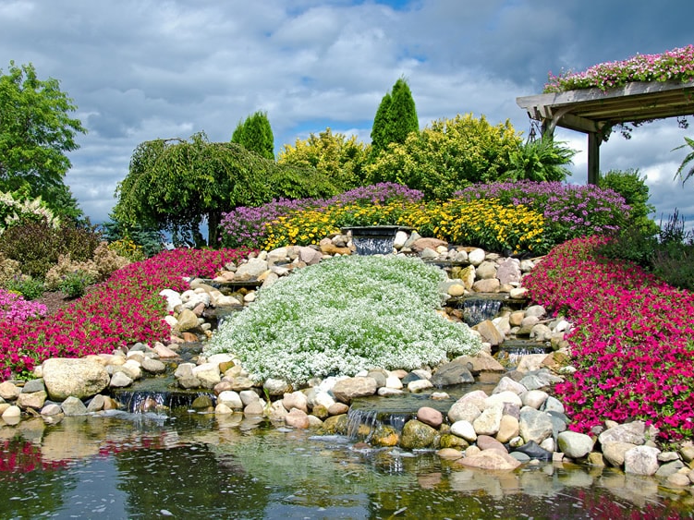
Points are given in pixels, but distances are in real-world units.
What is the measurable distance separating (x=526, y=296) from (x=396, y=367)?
3.22 metres

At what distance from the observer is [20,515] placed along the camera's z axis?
425 centimetres

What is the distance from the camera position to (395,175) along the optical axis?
61.8 feet

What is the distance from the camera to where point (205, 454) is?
569 centimetres

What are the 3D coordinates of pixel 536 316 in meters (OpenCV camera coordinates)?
(2.63, 0.78, 9.58)

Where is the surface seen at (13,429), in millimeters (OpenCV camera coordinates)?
(-3380, 1714, 6851)

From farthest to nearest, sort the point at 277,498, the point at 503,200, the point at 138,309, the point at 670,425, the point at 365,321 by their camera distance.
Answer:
1. the point at 503,200
2. the point at 138,309
3. the point at 365,321
4. the point at 670,425
5. the point at 277,498

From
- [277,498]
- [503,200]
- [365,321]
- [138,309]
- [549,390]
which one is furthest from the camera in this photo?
[503,200]

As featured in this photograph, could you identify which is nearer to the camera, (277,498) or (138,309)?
(277,498)

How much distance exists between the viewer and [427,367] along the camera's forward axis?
8.08 meters

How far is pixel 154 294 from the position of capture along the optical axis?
11031 mm

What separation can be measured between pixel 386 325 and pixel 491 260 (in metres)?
4.46

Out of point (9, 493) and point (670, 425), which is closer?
point (9, 493)

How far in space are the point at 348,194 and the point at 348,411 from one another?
9301mm

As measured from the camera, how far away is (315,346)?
25.9 feet

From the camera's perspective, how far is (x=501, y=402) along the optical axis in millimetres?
6234

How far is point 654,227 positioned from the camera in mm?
12124

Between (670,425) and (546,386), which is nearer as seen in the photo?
(670,425)

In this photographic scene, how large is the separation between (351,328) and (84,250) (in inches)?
322

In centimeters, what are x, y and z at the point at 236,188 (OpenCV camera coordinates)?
(-259, -166, 1592)

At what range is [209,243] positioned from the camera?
17.0 meters

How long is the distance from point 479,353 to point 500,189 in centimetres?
585

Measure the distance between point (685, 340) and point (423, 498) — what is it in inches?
134
